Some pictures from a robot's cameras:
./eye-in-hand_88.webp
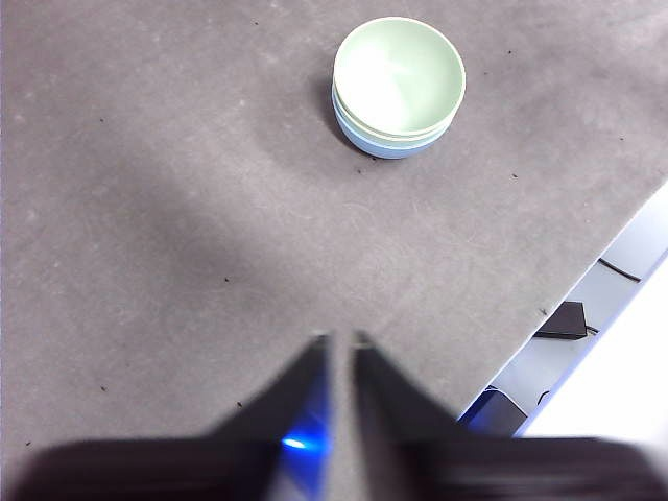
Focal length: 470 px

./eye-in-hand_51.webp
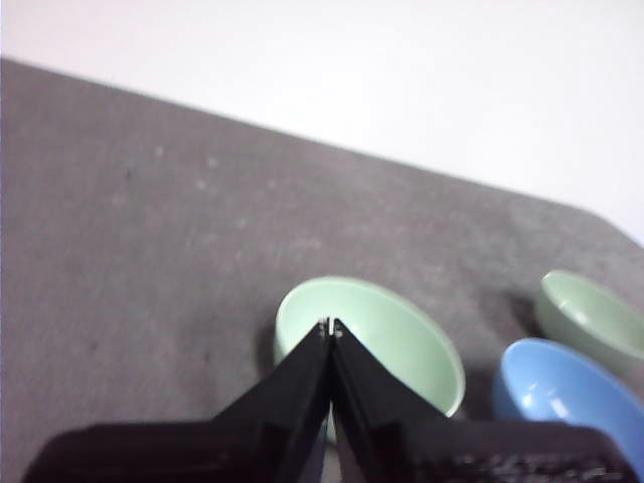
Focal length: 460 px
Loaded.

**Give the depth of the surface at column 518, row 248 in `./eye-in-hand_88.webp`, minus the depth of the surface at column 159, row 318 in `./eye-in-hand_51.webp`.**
18.3 cm

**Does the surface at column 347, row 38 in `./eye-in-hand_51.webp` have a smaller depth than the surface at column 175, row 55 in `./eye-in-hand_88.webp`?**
No

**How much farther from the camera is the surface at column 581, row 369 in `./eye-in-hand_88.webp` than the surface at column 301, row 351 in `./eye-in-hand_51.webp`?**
39.5 cm

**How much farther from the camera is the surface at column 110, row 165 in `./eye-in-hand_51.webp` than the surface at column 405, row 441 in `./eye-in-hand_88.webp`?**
43.9 cm

